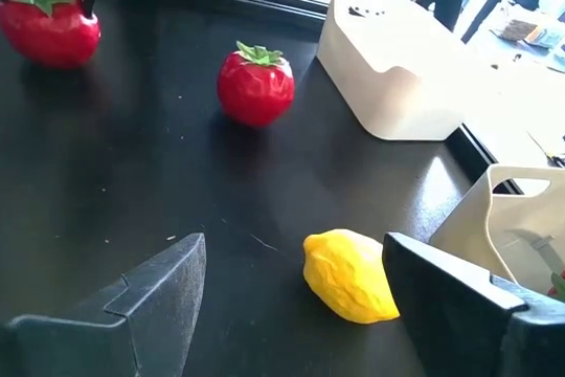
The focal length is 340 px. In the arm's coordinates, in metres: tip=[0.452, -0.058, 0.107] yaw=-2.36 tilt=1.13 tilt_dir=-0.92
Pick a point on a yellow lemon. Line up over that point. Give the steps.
Yellow lemon: pixel (344, 275)
Spot straight below the gripper: (234, 355)
Offset right in the picture: about 0.054 m
Offset up in the picture: about 0.036 m
Picture right, in the arm's axes = (cos(yaw), sin(yaw)) = (cos(-2.36), sin(-2.36)) = (-0.710, -0.704)
Picture up, in the arm's axes = (-sin(yaw), cos(yaw)) = (0.704, -0.710)
Move = offset right * picture right + offset up * picture up = 0.054 * (-0.710, -0.704) + 0.036 * (0.704, -0.710) = (-0.013, -0.064) m
Target = tip + move = (0.452, -0.058) + (-0.013, -0.064) = (0.439, -0.122) m
Distance to move = sqrt((-0.013)^2 + (-0.064)^2) = 0.065 m
Lined up already (within 0.02 m)? 0.065 >= 0.02, so no
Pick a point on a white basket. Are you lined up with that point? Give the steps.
White basket: pixel (521, 235)
Spot straight below the gripper: (234, 355)
Offset right in the picture: about 0.257 m
Offset up in the picture: about 0.123 m
Picture right, in the arm's axes = (cos(yaw), sin(yaw)) = (cos(-2.36), sin(-2.36)) = (-0.710, -0.704)
Picture up, in the arm's axes = (-sin(yaw), cos(yaw)) = (0.704, -0.710)
Move = offset right * picture right + offset up * picture up = 0.257 * (-0.710, -0.704) + 0.123 * (0.704, -0.710) = (-0.096, -0.268) m
Target = tip + move = (0.452, -0.058) + (-0.096, -0.268) = (0.356, -0.326) m
Distance to move = sqrt((-0.096)^2 + (-0.268)^2) = 0.285 m
Lined up (within 0.02 m)? 0.285 >= 0.02, so no
